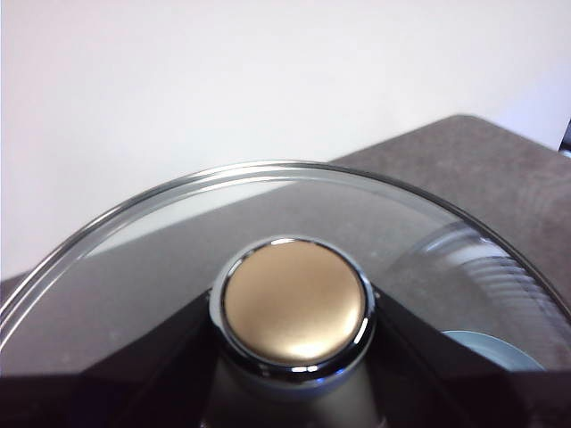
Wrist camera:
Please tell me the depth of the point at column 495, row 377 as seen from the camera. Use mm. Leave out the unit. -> 63
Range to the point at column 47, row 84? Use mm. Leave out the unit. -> 538
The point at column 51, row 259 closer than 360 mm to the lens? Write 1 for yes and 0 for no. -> 1
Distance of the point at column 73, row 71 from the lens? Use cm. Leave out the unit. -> 54.6
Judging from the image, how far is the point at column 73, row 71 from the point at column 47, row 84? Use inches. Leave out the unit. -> 1.4
